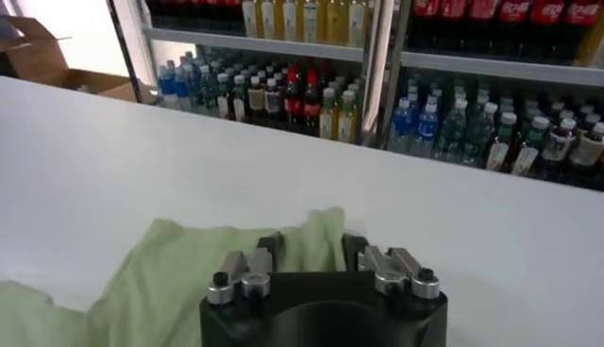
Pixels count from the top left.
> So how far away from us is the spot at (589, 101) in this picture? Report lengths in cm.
84.8 centimetres.
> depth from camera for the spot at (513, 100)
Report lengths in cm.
88.2 centimetres.
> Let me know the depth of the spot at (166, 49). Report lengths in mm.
1194 millimetres.
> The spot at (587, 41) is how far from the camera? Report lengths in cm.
72.8 centimetres.
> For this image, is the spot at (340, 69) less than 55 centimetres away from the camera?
No.
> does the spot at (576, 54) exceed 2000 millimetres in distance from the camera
No.
